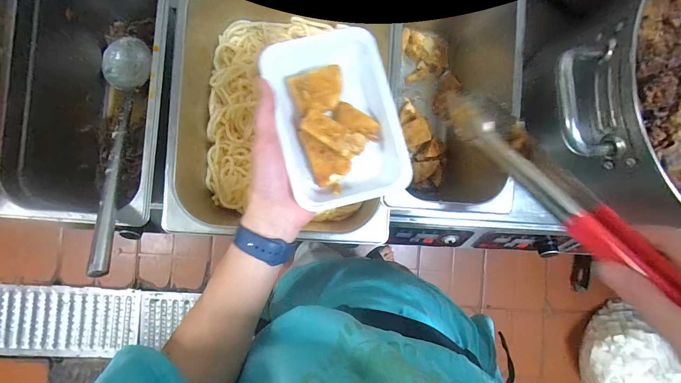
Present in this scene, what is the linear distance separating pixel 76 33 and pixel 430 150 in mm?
536

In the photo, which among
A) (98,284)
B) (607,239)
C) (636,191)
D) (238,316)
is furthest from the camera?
(98,284)

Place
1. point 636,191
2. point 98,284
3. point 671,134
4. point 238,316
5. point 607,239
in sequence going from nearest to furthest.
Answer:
1. point 607,239
2. point 238,316
3. point 636,191
4. point 671,134
5. point 98,284

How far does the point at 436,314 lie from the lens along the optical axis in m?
0.372

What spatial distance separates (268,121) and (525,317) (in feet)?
5.147

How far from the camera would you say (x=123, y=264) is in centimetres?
135.5

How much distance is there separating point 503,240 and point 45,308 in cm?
181.6

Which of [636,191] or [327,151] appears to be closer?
[327,151]

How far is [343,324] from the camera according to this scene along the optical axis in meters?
0.275

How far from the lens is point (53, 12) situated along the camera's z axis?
0.403m

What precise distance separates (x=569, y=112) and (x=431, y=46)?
270mm

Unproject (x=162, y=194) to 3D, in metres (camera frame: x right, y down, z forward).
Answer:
(-0.207, 0.004, 0.370)

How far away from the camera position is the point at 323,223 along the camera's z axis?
0.435 meters

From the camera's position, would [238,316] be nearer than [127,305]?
Yes

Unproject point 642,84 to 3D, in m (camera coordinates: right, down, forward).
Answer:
(0.403, -0.143, 0.426)

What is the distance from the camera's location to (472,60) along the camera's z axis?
50.1cm

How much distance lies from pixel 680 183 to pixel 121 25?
829 millimetres

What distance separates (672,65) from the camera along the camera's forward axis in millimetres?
420

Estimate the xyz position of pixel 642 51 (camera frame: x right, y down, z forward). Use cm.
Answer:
(40.4, -18.8, 42.7)

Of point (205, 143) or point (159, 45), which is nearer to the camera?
point (159, 45)

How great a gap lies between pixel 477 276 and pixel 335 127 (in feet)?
4.347

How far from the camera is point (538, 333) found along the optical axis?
139.7cm

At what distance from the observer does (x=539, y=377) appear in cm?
142.0
